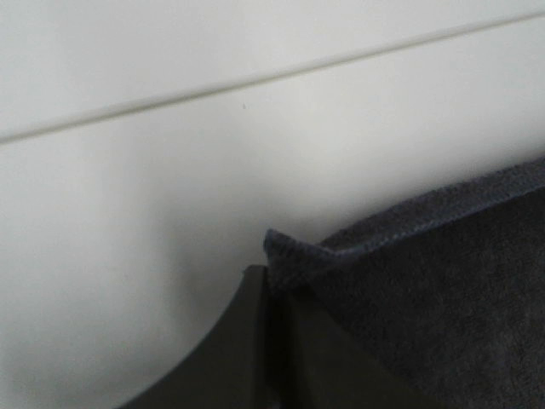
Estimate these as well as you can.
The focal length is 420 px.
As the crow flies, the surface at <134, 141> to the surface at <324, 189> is 7.9 centimetres.
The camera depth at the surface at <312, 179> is 17.5 centimetres.
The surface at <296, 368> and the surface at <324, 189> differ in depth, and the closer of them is the surface at <296, 368>.
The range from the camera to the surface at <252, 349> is 7.6 centimetres.
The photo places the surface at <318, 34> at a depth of 19.6 centimetres.
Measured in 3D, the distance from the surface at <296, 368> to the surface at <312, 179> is 10.9 centimetres.
